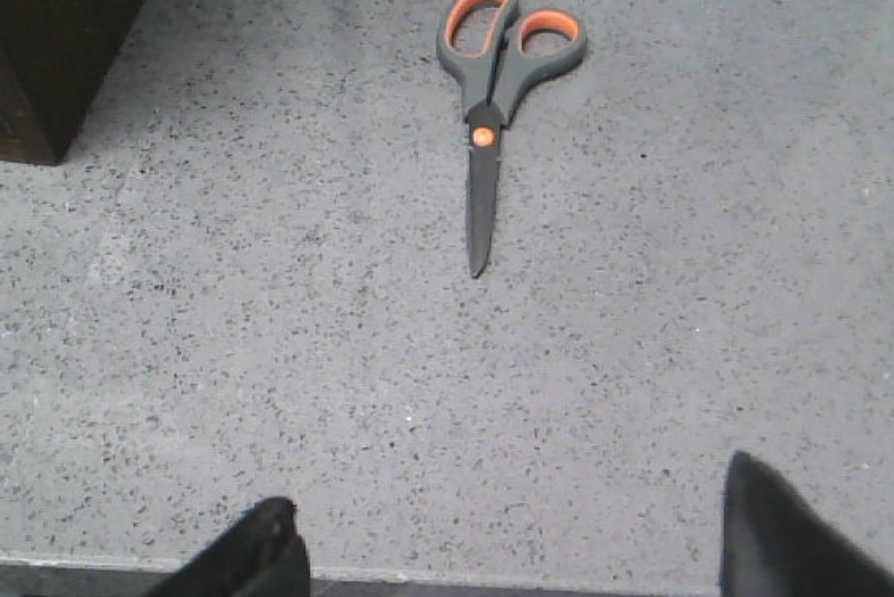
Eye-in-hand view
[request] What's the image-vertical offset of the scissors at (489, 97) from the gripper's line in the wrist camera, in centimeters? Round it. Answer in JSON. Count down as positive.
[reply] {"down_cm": -4}
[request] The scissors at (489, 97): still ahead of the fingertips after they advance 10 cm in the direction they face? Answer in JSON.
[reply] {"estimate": true}
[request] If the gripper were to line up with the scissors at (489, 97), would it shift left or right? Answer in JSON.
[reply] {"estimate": "left"}
